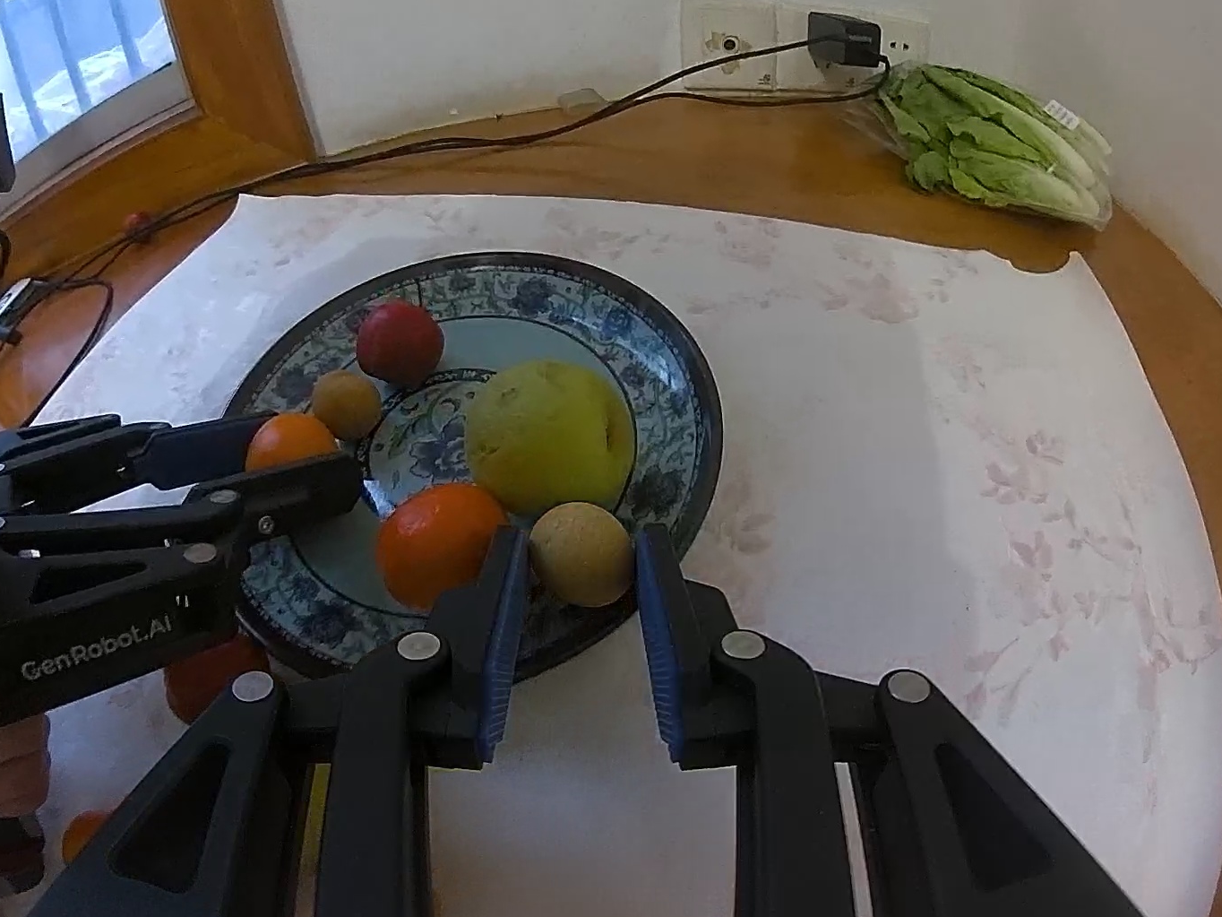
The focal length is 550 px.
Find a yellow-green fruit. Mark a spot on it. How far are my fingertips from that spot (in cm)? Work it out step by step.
Where the fingertips would meet: pixel (585, 552), depth ≈ 12.9 cm
Yellow-green fruit: pixel (546, 430), depth ≈ 13.2 cm
Ahead = object depth - fingertip depth = 13.2 - 12.9 = 0.3 cm
Right of the fingertips ≈ -1.0 cm
Down from the fingertips ≈ -2.9 cm
Distance = √(ahead² + right² + down²) = √(0.3² + (-1.0)² + (-2.9)²) = 3.1 cm
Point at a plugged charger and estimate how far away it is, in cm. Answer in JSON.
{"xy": [849, 42], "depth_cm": 34.1}
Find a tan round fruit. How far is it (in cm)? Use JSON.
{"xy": [347, 402], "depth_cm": 17.2}
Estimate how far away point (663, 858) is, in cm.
9.6
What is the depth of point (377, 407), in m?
0.179
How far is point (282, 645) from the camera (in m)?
0.122
